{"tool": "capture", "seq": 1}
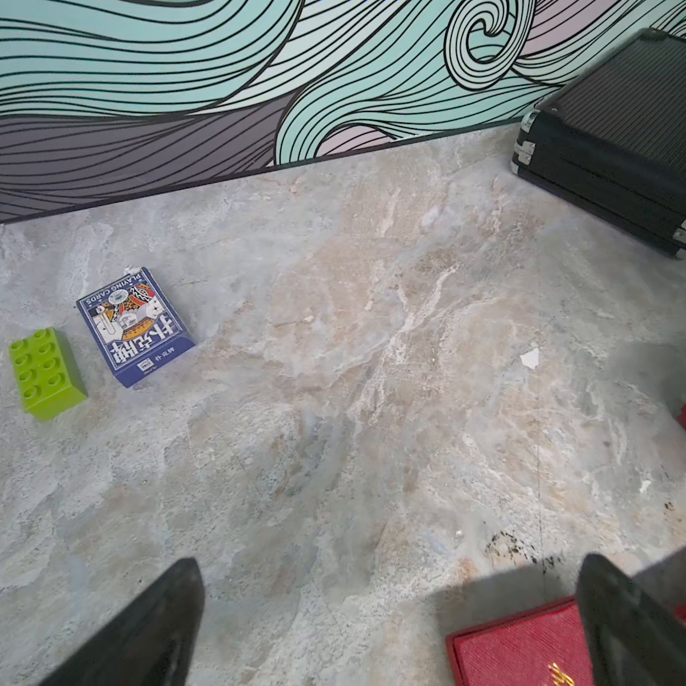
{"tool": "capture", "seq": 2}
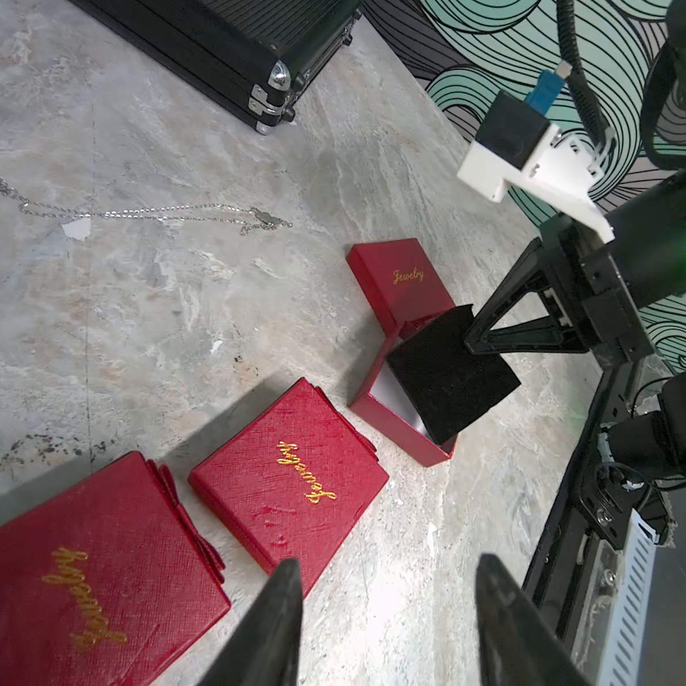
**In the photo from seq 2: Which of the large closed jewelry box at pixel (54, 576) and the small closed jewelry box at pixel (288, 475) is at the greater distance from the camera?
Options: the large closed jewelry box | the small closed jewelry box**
the small closed jewelry box

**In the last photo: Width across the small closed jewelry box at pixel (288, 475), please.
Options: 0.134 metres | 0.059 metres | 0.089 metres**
0.089 metres

